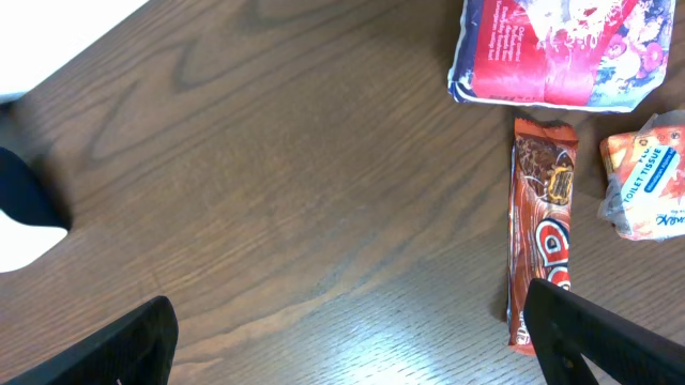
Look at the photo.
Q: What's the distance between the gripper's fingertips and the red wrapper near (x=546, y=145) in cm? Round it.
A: 24
